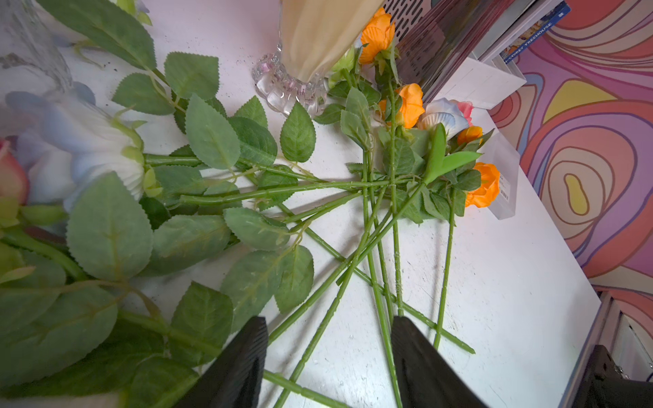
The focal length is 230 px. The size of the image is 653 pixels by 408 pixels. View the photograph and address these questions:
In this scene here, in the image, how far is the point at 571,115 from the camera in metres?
0.526

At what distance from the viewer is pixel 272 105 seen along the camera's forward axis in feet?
0.841

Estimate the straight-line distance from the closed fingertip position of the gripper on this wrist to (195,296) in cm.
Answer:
8.0

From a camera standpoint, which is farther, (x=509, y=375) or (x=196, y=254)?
(x=509, y=375)

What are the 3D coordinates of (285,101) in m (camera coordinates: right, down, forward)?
(-0.047, -0.104, 0.255)

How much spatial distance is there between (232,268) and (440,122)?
0.307m

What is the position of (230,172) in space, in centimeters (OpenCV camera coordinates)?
(-8.6, -2.3, 20.3)

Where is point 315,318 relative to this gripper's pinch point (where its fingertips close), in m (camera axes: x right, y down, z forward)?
(-0.010, 0.043, 0.097)

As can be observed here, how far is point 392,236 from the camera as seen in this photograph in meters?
0.270

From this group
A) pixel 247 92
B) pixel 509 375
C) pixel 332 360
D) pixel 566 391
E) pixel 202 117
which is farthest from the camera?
pixel 566 391

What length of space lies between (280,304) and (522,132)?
742mm

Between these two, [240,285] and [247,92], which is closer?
[240,285]

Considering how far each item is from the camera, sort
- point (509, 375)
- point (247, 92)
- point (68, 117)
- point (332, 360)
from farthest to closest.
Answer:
point (509, 375) → point (247, 92) → point (332, 360) → point (68, 117)

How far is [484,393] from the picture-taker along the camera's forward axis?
245 millimetres

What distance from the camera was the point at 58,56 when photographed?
137mm

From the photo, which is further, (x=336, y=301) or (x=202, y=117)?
(x=336, y=301)

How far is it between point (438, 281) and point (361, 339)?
13.1 centimetres

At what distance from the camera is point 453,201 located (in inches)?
12.58

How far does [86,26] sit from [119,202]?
104mm

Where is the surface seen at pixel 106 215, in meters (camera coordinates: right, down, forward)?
(-0.112, 0.007, 0.116)

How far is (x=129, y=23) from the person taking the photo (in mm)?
145

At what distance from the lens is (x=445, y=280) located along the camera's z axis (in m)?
0.267

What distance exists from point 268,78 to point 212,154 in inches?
4.87

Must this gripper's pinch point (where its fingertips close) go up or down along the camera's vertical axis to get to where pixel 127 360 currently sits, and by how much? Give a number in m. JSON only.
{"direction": "down", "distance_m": 0.019}

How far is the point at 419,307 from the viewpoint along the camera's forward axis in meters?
0.249

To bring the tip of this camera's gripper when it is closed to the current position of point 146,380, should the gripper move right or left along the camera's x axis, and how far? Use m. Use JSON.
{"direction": "left", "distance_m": 0.080}

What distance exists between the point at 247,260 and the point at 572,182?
29.28 inches
